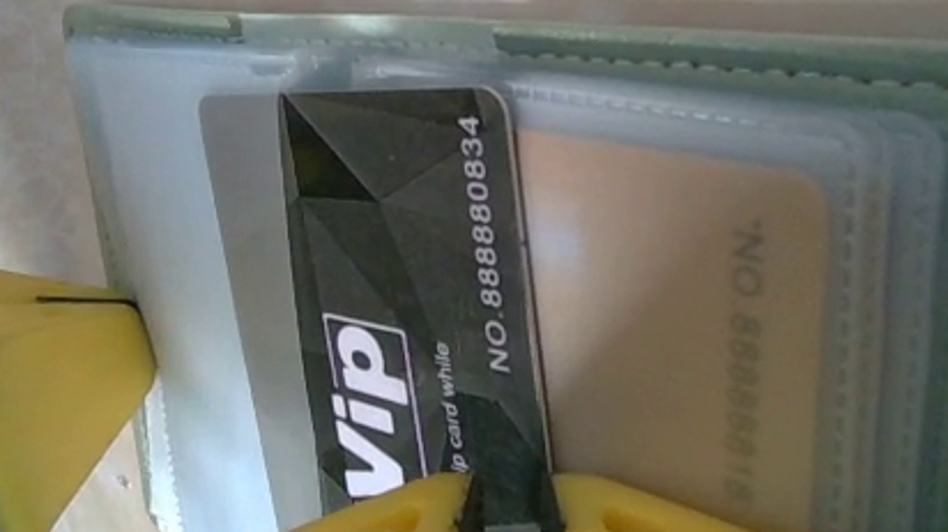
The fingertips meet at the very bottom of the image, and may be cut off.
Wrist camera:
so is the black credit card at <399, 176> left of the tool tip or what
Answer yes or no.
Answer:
yes
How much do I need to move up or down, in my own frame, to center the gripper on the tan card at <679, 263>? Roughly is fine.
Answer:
Roughly 3 cm up.
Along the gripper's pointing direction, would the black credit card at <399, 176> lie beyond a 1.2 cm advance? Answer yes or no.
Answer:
yes
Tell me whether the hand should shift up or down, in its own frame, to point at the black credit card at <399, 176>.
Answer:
Move up.
